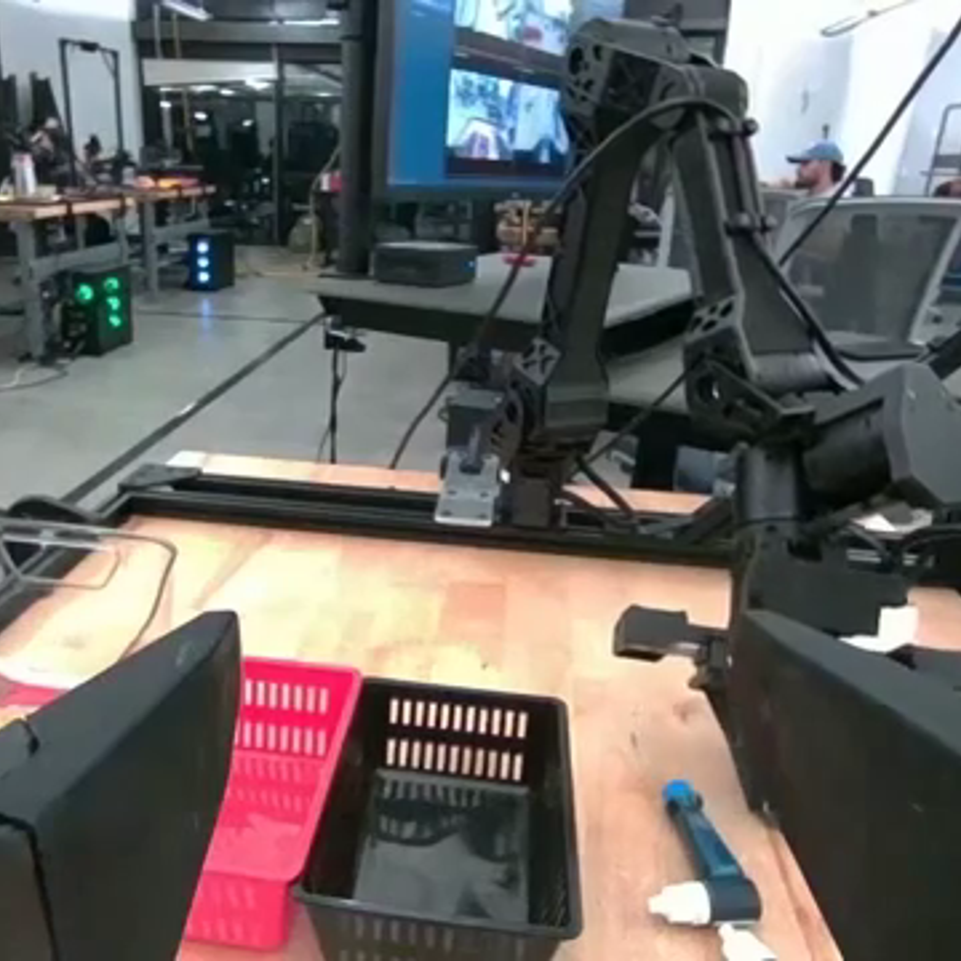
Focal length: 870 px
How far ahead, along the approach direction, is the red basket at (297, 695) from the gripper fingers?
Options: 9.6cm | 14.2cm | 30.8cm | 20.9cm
30.8cm

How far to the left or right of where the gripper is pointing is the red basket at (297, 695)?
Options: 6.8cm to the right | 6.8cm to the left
6.8cm to the left

